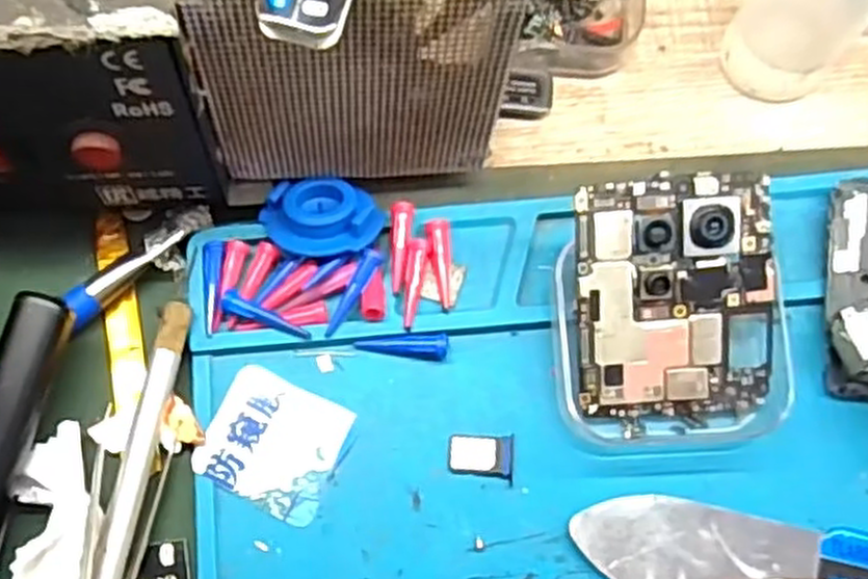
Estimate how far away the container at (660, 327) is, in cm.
22.8
